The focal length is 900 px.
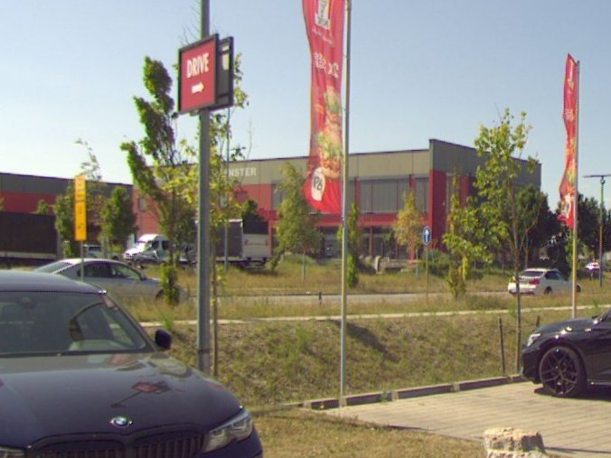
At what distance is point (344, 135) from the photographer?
17.3 meters

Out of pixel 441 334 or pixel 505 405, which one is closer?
pixel 505 405

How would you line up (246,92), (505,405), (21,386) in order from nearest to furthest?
(21,386) → (505,405) → (246,92)

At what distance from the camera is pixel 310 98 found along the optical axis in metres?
16.2

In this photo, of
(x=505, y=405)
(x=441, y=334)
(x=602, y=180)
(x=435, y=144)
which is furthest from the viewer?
(x=435, y=144)

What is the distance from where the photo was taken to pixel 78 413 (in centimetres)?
452

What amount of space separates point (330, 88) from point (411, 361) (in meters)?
6.35

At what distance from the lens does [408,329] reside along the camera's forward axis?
21.2m

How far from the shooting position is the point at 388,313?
2505 cm

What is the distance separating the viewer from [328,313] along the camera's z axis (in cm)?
2494

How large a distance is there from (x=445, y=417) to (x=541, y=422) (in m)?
1.01

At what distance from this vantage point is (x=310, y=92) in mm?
16185

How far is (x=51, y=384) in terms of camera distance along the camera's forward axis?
4.78m

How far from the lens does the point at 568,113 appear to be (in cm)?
2074

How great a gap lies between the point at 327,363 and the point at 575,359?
861cm

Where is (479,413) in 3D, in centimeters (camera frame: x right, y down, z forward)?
(186, 189, 934)

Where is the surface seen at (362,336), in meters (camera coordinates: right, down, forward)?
(1.34, 2.33, 20.18)

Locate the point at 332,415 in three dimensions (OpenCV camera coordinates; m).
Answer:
(0.28, 1.78, 8.90)

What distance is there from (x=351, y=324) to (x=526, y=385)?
910cm

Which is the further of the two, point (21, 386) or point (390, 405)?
point (390, 405)

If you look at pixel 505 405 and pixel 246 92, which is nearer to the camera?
pixel 505 405

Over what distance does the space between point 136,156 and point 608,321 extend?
15703 mm

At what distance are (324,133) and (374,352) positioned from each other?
5374 millimetres
